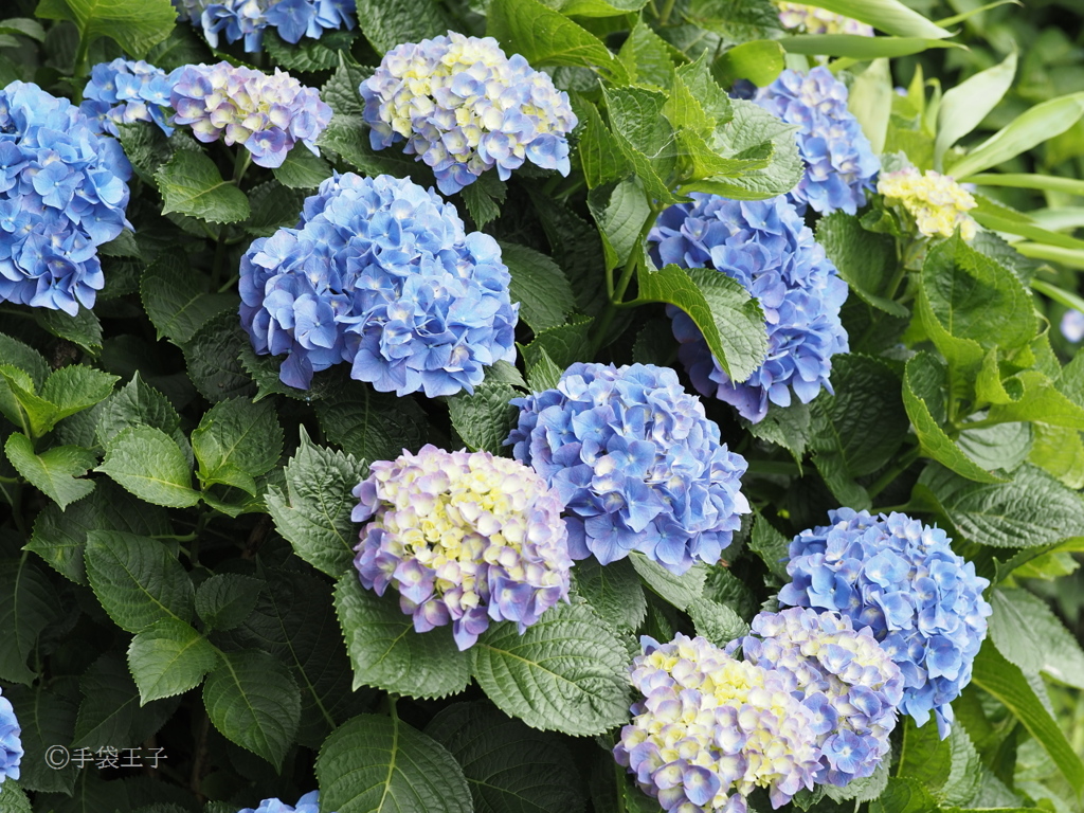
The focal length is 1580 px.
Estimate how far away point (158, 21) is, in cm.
117.1
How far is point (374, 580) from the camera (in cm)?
94.2
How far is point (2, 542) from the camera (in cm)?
108.7
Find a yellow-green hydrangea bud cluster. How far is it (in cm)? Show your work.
Location: (463, 539)
Edges: (355, 495), (567, 578)
Apparent size = √((567 − 355)² + (578 − 495)²) = 228 px
Real size ≈ 13.5 cm
Distance = focal length × real size / apparent size = 1580 × 13.5 / 228 = 93.6 cm
